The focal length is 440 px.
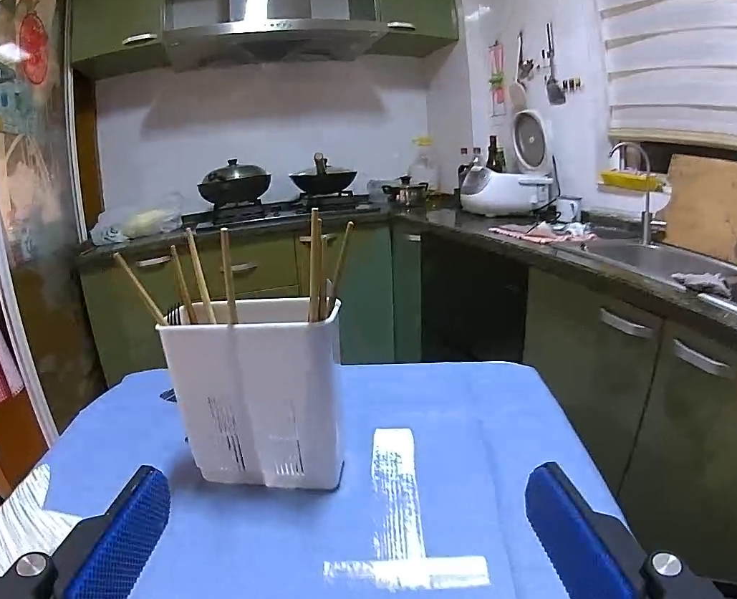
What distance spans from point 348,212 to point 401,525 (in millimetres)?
1594

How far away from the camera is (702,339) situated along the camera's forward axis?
0.55 m

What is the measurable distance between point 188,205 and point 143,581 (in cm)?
203.1

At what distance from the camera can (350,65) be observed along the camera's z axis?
209.0 centimetres

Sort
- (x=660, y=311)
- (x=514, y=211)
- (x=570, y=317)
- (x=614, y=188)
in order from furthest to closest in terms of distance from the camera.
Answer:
(x=514, y=211) → (x=614, y=188) → (x=570, y=317) → (x=660, y=311)

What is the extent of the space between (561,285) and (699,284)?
1.059ft

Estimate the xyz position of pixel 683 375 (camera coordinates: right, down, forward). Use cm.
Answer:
(52.5, 10.8, 58.8)

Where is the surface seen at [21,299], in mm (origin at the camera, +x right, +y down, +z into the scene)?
(-1003, -34, 997)

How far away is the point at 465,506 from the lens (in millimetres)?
331

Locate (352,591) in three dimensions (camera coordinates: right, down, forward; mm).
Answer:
(-9, 197, 253)

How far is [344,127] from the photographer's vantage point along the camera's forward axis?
2168 millimetres

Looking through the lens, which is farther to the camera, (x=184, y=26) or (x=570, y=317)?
(x=184, y=26)

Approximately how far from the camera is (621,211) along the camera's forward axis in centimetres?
127.7

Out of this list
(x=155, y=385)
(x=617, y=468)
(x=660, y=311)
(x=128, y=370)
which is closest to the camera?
(x=155, y=385)

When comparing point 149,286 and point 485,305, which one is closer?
point 485,305

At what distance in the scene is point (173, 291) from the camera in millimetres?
1595

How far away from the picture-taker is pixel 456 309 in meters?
1.37

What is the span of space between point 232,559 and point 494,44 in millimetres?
2118

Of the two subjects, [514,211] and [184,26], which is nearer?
[514,211]

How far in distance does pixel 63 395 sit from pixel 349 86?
192.7cm

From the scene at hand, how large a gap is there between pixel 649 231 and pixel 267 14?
5.619 feet

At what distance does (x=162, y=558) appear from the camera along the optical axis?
0.894 ft

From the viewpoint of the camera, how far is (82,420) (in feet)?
1.56
